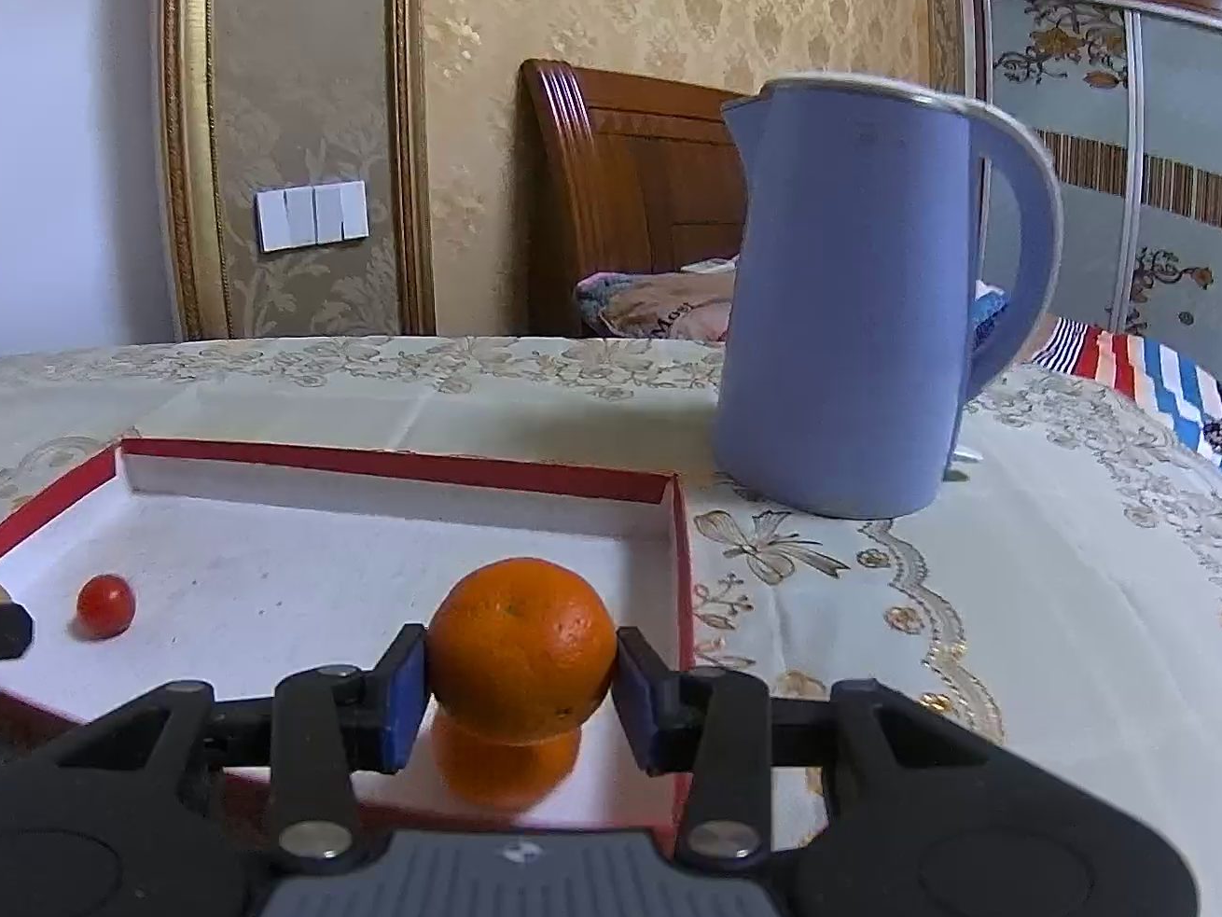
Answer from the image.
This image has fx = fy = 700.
### Ignoring how they appear in the image, which is smaller: the orange at pixel (520, 644) or the blue kettle?
The orange

### With the orange at pixel (520, 644) as the goal, is the required motion of the blue kettle to the left or to the right in the image?
Left

### What horizontal direction, left or right, takes the red shallow box at pixel (267, 563) to the blue kettle in this picture?
Right

### If someone slid the orange at pixel (520, 644) over to the blue kettle, would it travel up or down in the frame?
Up

### Does sliding the orange at pixel (520, 644) across to the red shallow box at pixel (267, 563) bring it closer to the camera or take it farther from the camera?
Farther

### Toward the blue kettle, does the red shallow box at pixel (267, 563) need to move up or down in the image?
Up

